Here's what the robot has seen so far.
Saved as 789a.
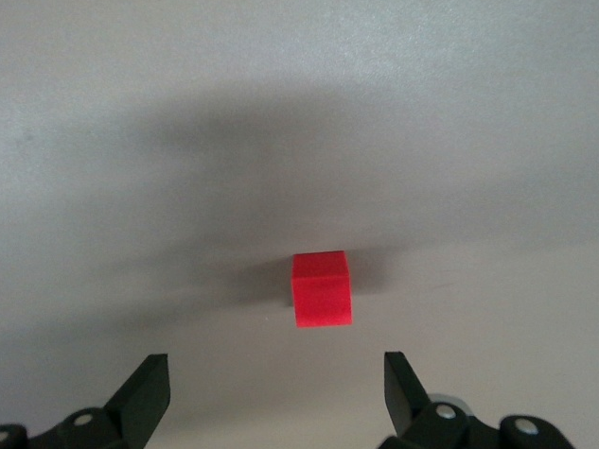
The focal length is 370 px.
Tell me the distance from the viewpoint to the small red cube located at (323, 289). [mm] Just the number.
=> 222
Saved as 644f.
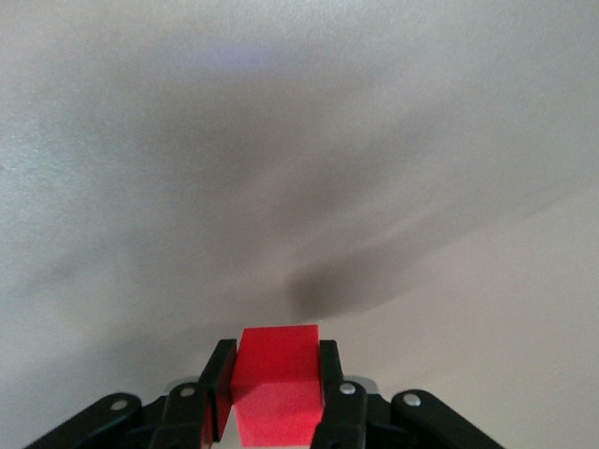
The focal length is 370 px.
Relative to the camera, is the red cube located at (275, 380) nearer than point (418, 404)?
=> No.
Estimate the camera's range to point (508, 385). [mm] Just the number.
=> 248
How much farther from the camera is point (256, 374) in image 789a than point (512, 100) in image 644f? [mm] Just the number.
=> 126
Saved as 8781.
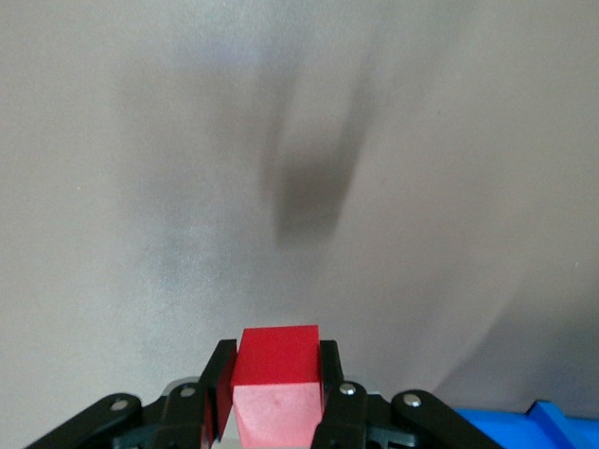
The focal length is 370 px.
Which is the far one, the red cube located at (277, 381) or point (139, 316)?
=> point (139, 316)
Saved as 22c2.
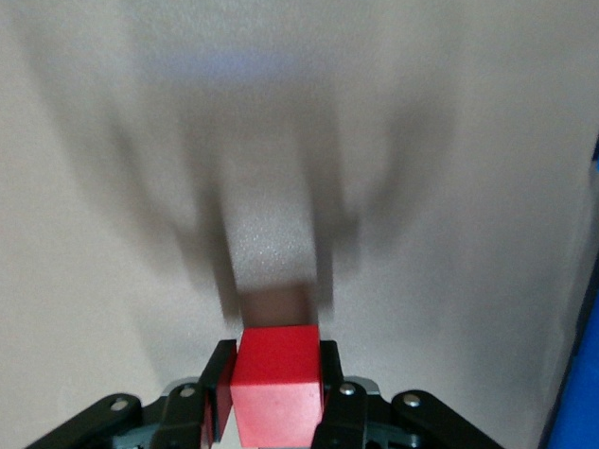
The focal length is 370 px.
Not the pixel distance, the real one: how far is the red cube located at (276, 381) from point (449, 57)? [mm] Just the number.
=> 134
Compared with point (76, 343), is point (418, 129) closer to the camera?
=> Yes.
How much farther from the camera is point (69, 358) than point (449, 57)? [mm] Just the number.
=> 46
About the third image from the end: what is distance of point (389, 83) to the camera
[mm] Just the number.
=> 154
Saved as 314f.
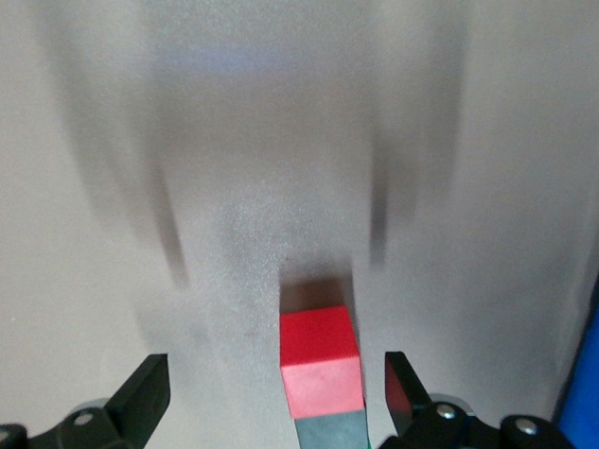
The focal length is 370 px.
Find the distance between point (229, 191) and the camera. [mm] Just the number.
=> 158
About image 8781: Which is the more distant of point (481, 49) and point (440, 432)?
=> point (481, 49)
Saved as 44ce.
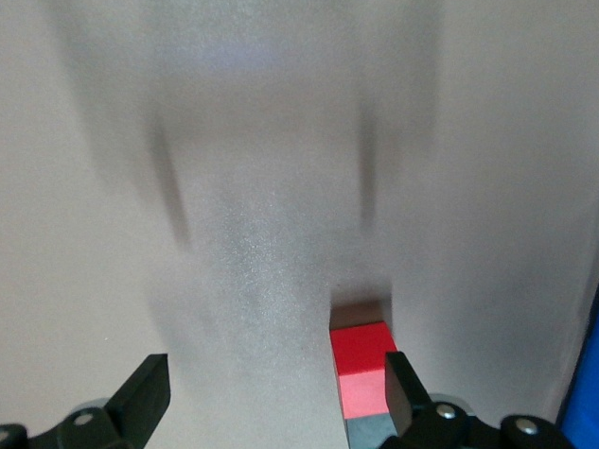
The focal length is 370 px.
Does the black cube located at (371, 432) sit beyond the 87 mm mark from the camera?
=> Yes.
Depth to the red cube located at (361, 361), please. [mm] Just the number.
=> 196
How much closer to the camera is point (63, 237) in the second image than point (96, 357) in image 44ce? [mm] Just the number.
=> 42
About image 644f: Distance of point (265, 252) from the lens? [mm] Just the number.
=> 186
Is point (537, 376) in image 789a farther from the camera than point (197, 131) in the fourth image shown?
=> Yes.
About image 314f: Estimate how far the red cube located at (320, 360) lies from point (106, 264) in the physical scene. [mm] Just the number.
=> 108
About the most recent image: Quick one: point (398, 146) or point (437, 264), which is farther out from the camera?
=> point (437, 264)
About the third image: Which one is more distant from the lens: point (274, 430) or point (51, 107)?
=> point (51, 107)
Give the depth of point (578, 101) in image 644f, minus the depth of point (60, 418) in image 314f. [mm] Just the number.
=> -49
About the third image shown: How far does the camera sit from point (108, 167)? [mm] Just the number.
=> 199
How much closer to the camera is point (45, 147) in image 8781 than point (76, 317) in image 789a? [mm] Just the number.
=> 82
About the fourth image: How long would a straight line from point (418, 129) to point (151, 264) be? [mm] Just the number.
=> 120
